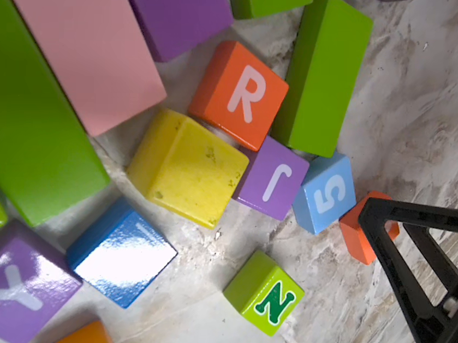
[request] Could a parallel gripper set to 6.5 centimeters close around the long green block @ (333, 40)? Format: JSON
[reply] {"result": true}
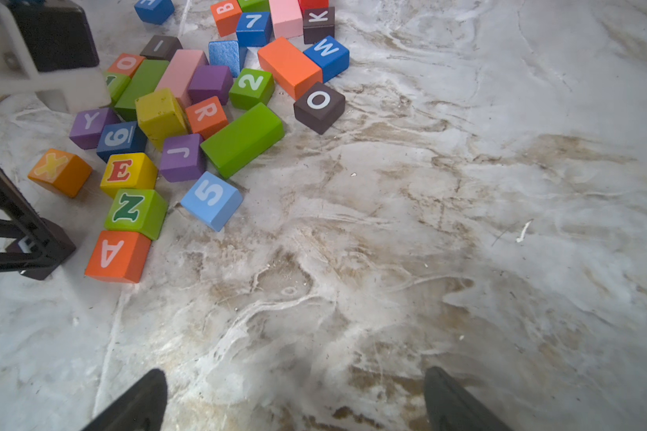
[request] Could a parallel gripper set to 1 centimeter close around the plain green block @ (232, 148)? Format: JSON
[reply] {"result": false}
